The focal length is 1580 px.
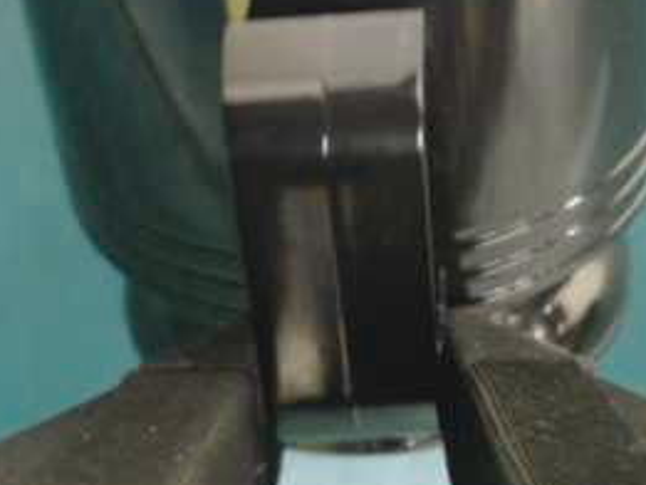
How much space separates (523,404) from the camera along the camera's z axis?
4.66 inches

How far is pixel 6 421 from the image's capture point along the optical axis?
24.5cm

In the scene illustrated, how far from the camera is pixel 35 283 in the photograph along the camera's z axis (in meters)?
0.250

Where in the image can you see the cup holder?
(345, 100)

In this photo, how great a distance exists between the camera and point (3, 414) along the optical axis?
0.804 ft
